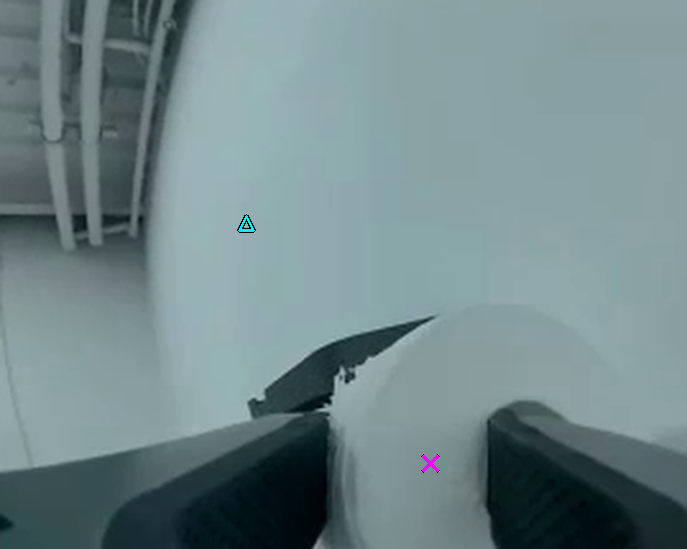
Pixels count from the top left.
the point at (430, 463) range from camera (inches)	3.7
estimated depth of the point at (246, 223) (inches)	23.5
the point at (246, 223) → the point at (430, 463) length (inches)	21.4
